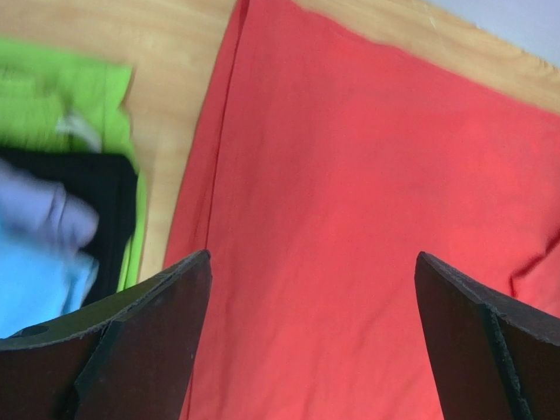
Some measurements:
Can you tell if the red T-shirt at <392, 200> is more than 100 centimeters away from the camera?
no
Can you tell if the surface at <259, 239> is more than 20 centimeters away from the camera?
yes
Can you tell if the surface at <504, 117> is more than 30 centimeters away from the camera?
yes
Can you tell if the surface at <476, 296> is more than 20 centimeters away from the camera?
no
Can you tell if the surface at <401, 322> is more than 60 centimeters away from the camera?
no
